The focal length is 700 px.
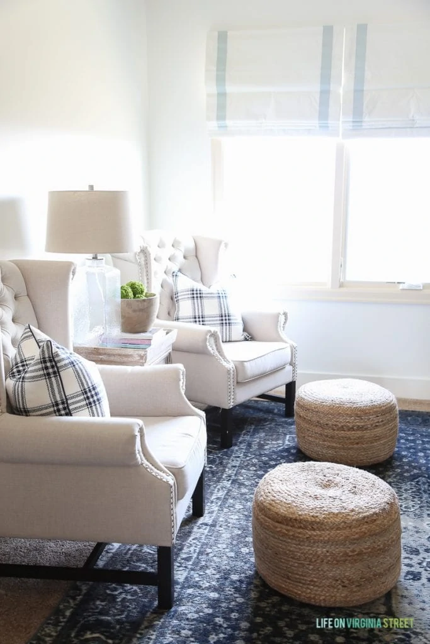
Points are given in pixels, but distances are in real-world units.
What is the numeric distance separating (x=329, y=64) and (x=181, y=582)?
312 centimetres

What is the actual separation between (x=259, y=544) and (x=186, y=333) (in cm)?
140

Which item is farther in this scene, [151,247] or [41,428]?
[151,247]

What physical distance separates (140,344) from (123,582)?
111 cm

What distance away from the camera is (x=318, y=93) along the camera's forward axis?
13.7 ft

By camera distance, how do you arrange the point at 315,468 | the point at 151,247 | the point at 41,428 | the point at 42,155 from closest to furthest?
the point at 41,428, the point at 315,468, the point at 42,155, the point at 151,247

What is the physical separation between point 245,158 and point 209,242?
677mm

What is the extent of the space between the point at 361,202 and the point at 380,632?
2.86 m

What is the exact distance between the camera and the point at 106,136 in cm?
384

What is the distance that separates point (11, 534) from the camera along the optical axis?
85.5 inches

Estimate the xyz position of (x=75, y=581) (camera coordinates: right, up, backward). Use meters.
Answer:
(-0.47, -0.88, -2.35)

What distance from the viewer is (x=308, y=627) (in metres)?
2.09

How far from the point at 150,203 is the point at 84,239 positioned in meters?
1.86

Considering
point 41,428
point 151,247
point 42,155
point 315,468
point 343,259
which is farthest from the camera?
point 343,259

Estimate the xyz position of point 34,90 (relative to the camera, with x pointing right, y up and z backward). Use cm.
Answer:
(-79, 101, -304)

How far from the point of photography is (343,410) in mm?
3182

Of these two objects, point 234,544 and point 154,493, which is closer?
point 154,493

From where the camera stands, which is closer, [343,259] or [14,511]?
[14,511]

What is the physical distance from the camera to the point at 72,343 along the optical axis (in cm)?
270

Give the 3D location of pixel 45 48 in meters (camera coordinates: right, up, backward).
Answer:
(-0.76, 1.22, -3.11)

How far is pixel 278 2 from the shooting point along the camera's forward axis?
4.20 meters

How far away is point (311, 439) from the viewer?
3.27 metres

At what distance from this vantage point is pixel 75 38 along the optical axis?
341 cm
